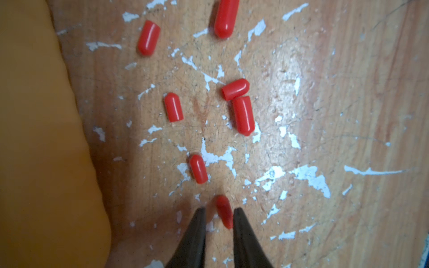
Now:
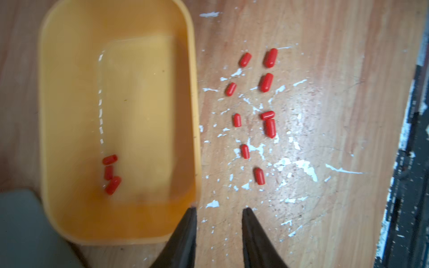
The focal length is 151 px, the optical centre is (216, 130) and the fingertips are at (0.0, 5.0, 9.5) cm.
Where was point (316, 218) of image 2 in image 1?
[329, 253]
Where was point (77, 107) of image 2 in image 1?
out of view
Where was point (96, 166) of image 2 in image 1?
out of view
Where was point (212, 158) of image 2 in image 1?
[136, 189]
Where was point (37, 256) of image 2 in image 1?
out of view
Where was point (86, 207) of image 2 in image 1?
out of view
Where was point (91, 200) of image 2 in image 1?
out of view
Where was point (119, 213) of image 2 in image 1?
out of view
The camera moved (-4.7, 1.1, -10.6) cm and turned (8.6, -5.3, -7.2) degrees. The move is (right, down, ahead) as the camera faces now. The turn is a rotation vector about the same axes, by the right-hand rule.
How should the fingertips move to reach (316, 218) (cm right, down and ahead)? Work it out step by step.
In image 1: (329, 253)
Lens distortion: small
Corrected for the turn = (329, 253) rotated by (-8.6, 5.3, 7.2) degrees = (352, 329)
Disparity in y = 329 - 218 = 111 px
Pixels from centre = 329 - 130 = 199 px
Depth = (focal length · move down - pixels from centre · move ahead) / disparity = (151 · 1.1 - 199 · (-10.6)) / 111 = (166.1 - (-2109.4)) / 111 = 2275.5 / 111 = 20.5 cm
Right of the camera ≈ 13.6 cm
Down from the camera ≈ 11.3 cm
Offset = (right, down, depth) - fingertips = (13.6, 11.3, 20.5) - (0.0, 5.0, 9.5) = (13.6, 6.3, 11.0) cm
Between the fingers? no
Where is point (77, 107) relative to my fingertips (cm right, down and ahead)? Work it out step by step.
In image 1: out of view, so can't triangulate
Depth by eye ≈ 18.9 cm
Right of the camera ≈ -17.6 cm
Down from the camera ≈ -2.6 cm
Offset = (right, down, depth) - fingertips = (-17.6, -2.6, 18.9) - (0.0, 5.0, 9.5) = (-17.6, -7.6, 9.4) cm
Between the fingers? no
